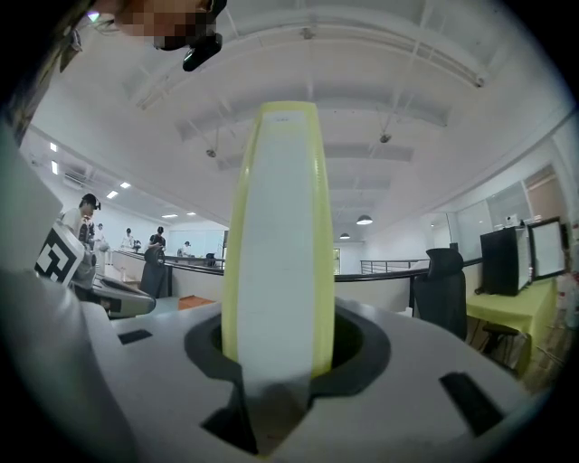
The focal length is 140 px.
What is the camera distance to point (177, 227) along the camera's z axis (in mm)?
5786

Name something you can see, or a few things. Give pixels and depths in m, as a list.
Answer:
- folder (277, 236): 0.068 m

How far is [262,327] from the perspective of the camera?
5.8cm

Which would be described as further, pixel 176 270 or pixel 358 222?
pixel 358 222

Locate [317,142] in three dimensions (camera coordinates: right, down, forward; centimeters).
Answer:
(1.9, -6.0, 8.4)

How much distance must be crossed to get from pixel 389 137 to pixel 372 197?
324.1 centimetres

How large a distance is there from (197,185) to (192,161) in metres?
0.716

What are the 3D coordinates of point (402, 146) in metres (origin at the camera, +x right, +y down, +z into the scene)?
(2.689, -1.993, 2.415)

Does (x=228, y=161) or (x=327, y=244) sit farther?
(x=228, y=161)

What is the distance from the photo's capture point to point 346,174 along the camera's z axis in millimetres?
3682

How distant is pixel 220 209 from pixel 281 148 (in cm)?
513.9

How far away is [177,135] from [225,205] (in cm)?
284.2

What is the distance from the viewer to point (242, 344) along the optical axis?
56 mm

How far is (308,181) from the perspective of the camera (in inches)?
3.05

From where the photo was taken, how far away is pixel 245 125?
226.2cm

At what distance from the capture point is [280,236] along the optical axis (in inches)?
2.67

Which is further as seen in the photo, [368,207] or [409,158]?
[368,207]

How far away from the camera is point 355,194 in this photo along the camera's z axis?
446.5cm
